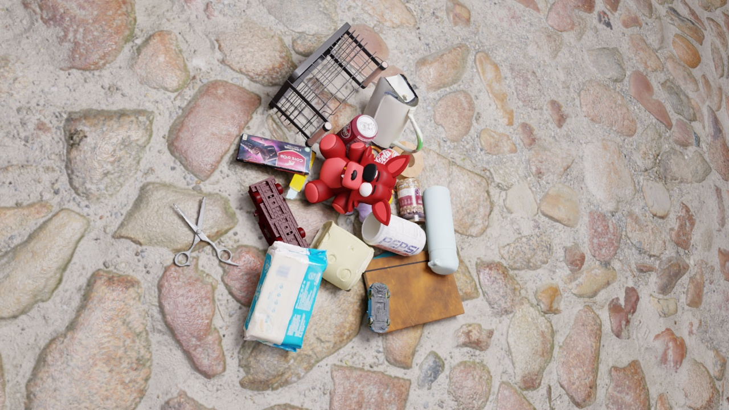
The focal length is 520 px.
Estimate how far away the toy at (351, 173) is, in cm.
110.4
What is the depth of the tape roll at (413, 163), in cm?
127.7
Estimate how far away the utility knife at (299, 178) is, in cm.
111.2
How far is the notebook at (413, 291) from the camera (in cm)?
119.0
